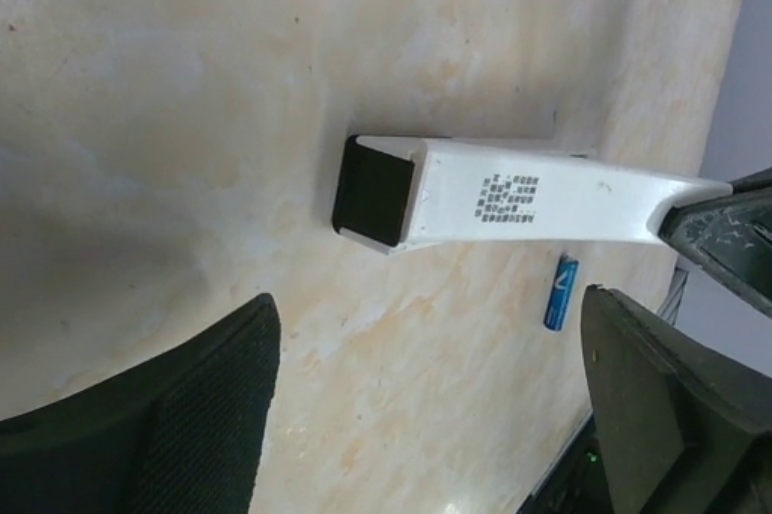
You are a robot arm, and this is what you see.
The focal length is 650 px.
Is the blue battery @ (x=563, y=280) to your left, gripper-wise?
no

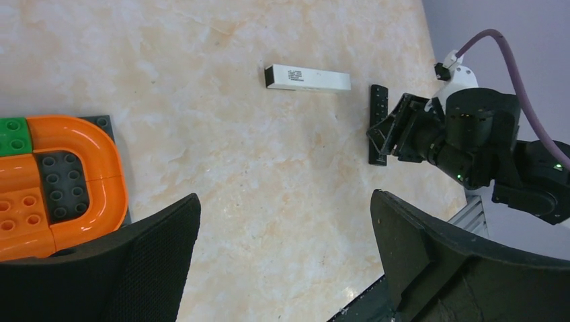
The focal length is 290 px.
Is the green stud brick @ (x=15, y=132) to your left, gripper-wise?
yes

